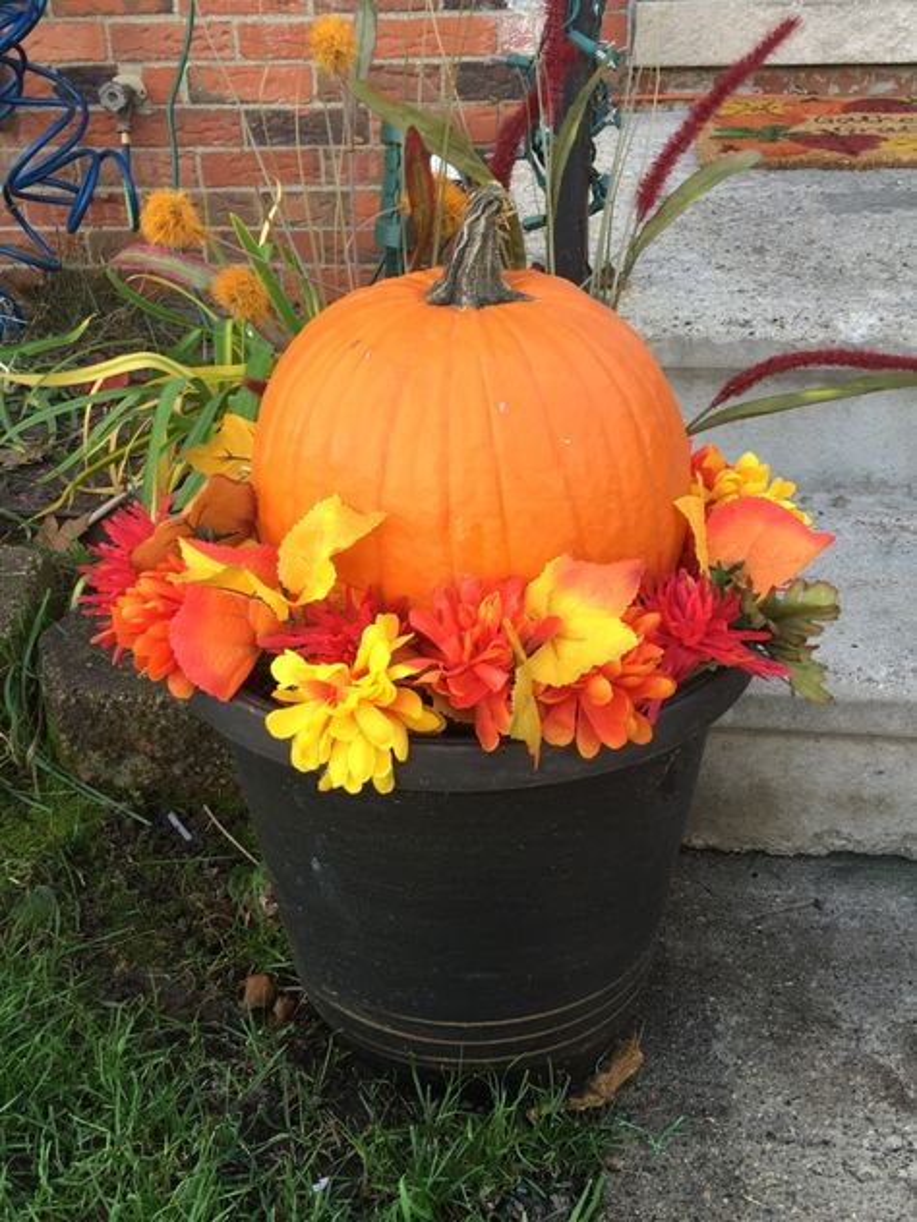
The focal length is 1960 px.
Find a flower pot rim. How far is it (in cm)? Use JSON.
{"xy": [502, 760], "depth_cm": 122.7}
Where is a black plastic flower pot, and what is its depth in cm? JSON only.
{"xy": [480, 884], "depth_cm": 132.3}
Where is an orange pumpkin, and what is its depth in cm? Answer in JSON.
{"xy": [473, 424], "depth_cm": 124.6}
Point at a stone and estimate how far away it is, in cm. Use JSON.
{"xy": [128, 727], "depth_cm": 175.9}
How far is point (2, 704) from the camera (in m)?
1.834
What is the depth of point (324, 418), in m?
1.279
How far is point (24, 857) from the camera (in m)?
1.730
